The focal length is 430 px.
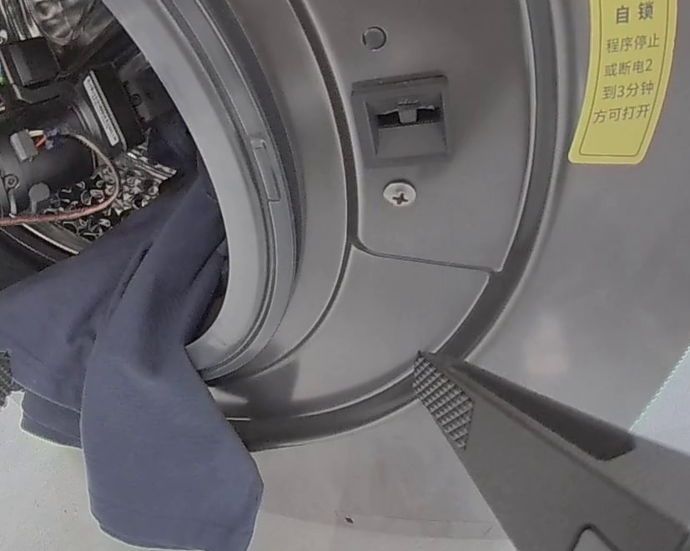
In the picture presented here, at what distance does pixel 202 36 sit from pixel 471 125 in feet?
0.217

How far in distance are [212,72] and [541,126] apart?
7.7cm

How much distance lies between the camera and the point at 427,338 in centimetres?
16.6

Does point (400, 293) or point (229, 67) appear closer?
point (229, 67)

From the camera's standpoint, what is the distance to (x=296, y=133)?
0.353ft

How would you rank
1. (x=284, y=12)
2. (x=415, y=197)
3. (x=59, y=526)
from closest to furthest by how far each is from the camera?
(x=284, y=12), (x=415, y=197), (x=59, y=526)

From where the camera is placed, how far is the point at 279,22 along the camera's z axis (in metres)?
0.085

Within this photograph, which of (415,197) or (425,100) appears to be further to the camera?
(415,197)

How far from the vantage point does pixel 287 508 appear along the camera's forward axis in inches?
17.32

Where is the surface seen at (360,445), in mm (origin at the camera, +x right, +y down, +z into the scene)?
(11, 94, 250)

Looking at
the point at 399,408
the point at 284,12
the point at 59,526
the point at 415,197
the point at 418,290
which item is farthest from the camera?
the point at 59,526

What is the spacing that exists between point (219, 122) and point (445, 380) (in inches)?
3.27

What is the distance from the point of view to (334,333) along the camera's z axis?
0.579ft

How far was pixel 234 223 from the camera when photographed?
0.132 meters

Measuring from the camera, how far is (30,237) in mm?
289

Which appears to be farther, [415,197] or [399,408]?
[399,408]

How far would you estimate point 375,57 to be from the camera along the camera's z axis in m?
0.089

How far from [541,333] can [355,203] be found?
7.7cm

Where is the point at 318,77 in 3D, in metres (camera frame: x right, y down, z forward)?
(-0.005, -0.046, 0.095)

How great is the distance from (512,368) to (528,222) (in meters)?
0.070

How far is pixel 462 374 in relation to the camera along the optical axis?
0.103 metres

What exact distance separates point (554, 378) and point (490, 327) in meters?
0.042

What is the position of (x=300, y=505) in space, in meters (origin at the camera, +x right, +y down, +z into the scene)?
(-0.030, 0.221, 0.416)
